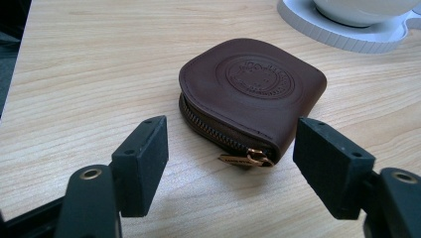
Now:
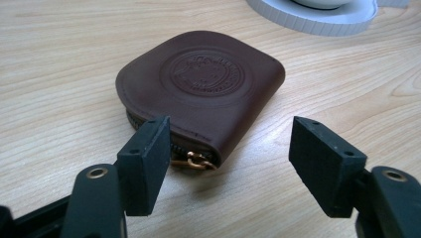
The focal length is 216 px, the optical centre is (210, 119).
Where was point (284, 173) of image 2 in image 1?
hidden
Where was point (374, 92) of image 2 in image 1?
[408, 109]
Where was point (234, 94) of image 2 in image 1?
[287, 99]
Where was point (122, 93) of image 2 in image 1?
[186, 89]
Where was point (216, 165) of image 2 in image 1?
[274, 161]
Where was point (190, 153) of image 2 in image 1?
[250, 149]
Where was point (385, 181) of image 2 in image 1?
on the gripper
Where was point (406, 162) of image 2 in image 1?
out of view
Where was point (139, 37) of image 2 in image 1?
[183, 40]
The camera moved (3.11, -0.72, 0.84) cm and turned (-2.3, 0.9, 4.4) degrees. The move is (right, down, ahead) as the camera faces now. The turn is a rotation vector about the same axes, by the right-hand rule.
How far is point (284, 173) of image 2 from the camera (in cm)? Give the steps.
Same point in image 1: hidden, so can't triangulate
Depth ≈ 13.5 cm
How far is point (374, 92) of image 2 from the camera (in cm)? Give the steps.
Same point in image 1: (408, 109)
Lens distortion: small
Without the rotation = (408, 109) rotated by (2.3, -0.9, -4.4) degrees = (401, 86)
Shift in x = 401 - 374 = 27 px
Pixels from centre = 401 - 210 = 191 px
Depth = (focal length · move right - pixels from centre · move ahead) / shift = (216 · 3.11 - 191 · 0.84) / 27 = (671.76 - 160.44) / 27 = 511.32 / 27 = 18.9 cm
